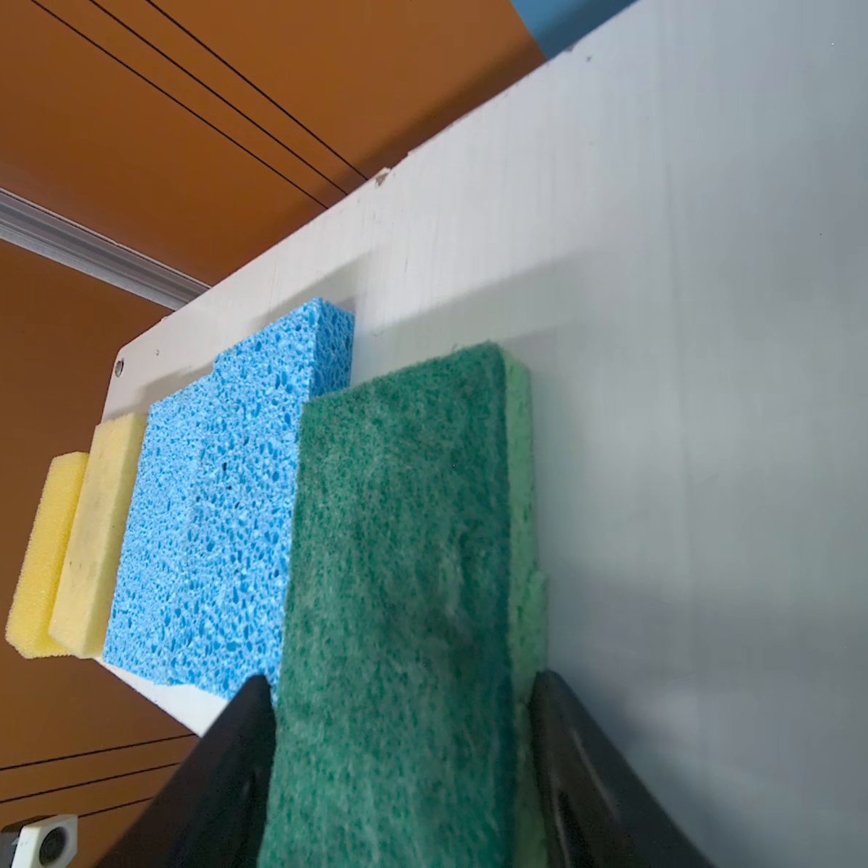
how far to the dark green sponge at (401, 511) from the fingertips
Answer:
That's about 3.6 cm.
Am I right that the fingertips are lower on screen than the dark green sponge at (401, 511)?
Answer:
Yes.
